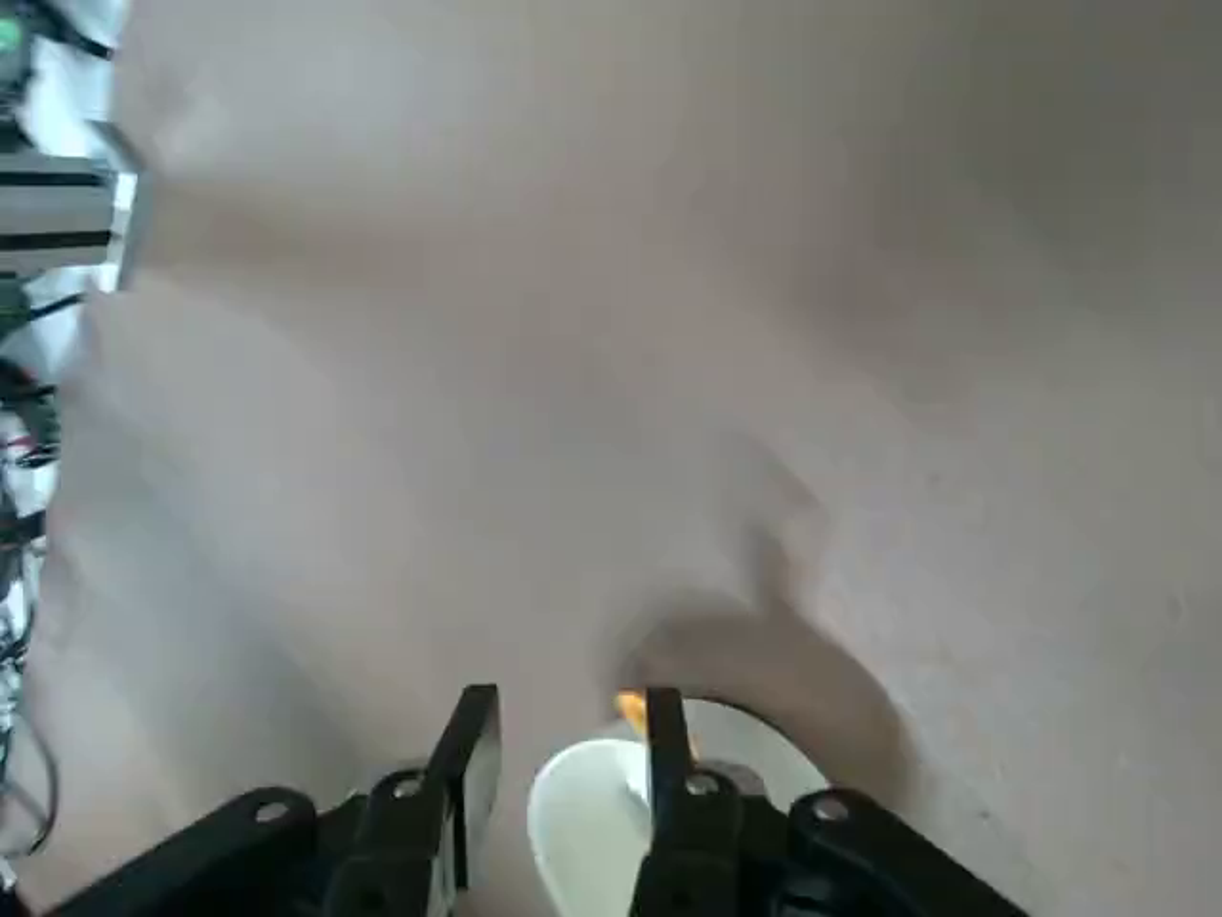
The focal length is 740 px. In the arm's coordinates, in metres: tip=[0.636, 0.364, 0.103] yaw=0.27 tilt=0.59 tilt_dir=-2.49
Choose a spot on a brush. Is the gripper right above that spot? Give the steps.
Brush: at (629, 711)
Spot straight below the gripper: (757, 543)
Gap right in the picture ≈ -0.030 m
Gap up in the picture ≈ -0.056 m
Picture right, in the arm's axes = (cos(yaw), sin(yaw)) = (cos(0.27), sin(0.27)) = (0.964, 0.267)
Picture up, in the arm's axes = (-sin(yaw), cos(yaw)) = (-0.267, 0.964)
Move = gap right × picture right + gap up × picture up = -0.030 × (0.964, 0.267) + (-0.056) × (-0.267, 0.964) = (-0.014, -0.062) m
Goal = tip + move = (0.636, 0.364) + (-0.014, -0.062) = (0.622, 0.302) m
Length of the move = √((-0.014)² + (-0.062)²) = 0.064 m
Lined up (within 0.02 m)? 0.064 ≥ 0.02, so no
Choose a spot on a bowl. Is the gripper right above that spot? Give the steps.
Bowl: at (585, 814)
Spot straight below the gripper: (757, 543)
Gap right in the picture ≈ -0.052 m
Gap up in the picture ≈ -0.114 m
Picture right, in the arm's axes = (cos(yaw), sin(yaw)) = (cos(0.27), sin(0.27)) = (0.964, 0.267)
Picture up, in the arm's axes = (-sin(yaw), cos(yaw)) = (-0.267, 0.964)
Move = gap right × picture right + gap up × picture up = -0.052 × (0.964, 0.267) + (-0.114) × (-0.267, 0.964) = (-0.020, -0.124) m
Goal = tip + move = (0.636, 0.364) + (-0.020, -0.124) = (0.616, 0.240) m
Length of the move = √((-0.020)² + (-0.124)²) = 0.126 m
Lined up (within 0.02 m)? 0.126 ≥ 0.02, so no
